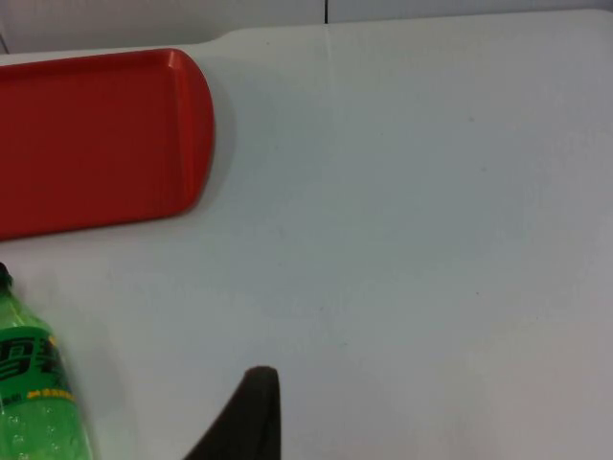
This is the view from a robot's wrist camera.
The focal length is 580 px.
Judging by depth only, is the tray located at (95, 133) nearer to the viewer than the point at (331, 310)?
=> no
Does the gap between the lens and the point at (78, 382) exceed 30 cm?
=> yes
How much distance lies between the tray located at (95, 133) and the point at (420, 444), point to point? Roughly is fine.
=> 44 cm
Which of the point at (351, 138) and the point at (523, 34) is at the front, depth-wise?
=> the point at (351, 138)
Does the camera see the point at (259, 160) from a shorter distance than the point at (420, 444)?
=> no
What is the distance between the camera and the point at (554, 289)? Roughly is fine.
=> 47 cm
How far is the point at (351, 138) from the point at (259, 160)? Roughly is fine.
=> 10 cm
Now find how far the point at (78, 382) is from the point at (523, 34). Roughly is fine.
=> 62 cm
